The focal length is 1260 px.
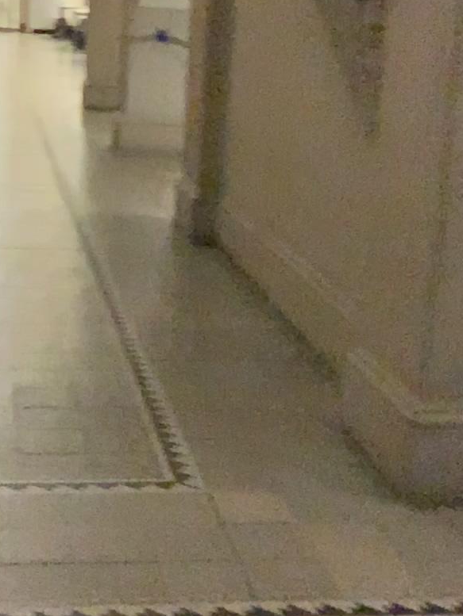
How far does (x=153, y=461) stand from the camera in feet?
11.8

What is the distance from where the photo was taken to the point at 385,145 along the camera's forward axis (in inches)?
143

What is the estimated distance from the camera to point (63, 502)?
129 inches

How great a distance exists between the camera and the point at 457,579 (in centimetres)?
303

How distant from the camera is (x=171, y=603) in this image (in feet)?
9.23

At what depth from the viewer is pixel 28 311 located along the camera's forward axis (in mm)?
4915

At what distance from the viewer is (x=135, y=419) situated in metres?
3.91

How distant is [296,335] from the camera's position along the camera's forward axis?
16.2ft

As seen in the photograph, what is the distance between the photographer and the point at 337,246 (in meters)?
4.15
